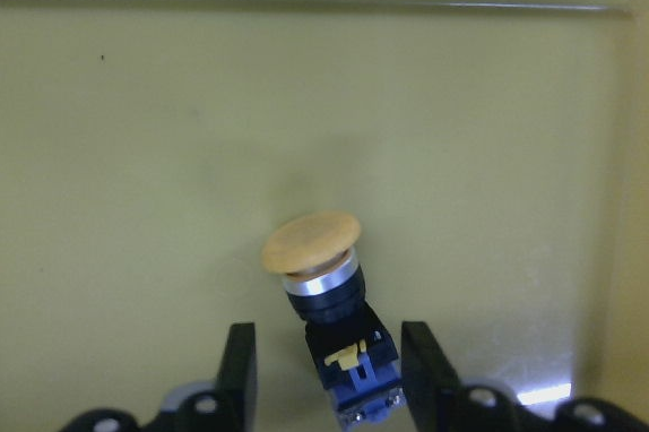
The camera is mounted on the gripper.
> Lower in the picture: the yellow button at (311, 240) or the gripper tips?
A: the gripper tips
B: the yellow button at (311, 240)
A
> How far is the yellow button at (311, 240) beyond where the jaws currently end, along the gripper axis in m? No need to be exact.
0.03m
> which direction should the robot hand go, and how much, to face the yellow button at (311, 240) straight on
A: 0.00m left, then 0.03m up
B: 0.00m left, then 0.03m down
A
